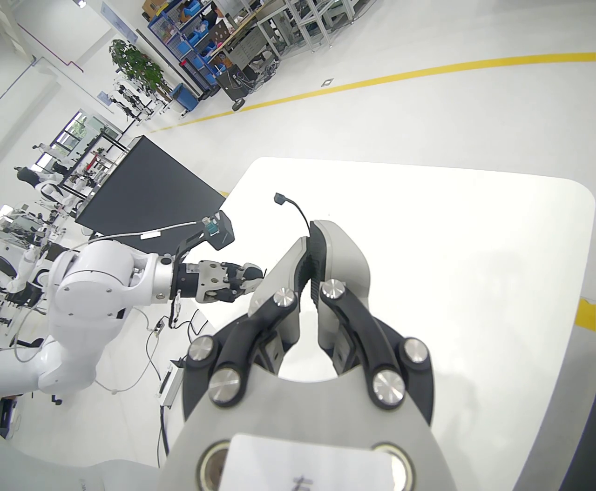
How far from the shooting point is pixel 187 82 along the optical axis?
553.2cm

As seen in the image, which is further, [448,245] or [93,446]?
[93,446]

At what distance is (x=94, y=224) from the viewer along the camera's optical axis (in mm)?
1448

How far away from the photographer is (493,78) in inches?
55.72

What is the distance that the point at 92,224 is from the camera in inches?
56.63

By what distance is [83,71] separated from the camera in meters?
4.882

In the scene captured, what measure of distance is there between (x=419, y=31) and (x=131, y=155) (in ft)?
9.924

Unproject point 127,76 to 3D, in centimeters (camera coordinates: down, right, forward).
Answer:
(-393.7, -444.1, 511.5)

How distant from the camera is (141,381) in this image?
5.737 ft

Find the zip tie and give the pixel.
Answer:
(302, 215)

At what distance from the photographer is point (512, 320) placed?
0.304 meters

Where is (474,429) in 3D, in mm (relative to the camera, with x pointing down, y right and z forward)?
(265, 229, 265)

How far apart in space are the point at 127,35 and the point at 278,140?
5.104 metres

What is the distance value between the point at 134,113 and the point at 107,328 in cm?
810.1

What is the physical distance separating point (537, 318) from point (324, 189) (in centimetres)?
51.7

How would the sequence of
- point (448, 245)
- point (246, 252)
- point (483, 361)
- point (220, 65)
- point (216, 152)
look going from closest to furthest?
point (483, 361)
point (448, 245)
point (246, 252)
point (216, 152)
point (220, 65)

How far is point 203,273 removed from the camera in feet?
1.195

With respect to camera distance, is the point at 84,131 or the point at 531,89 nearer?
the point at 531,89
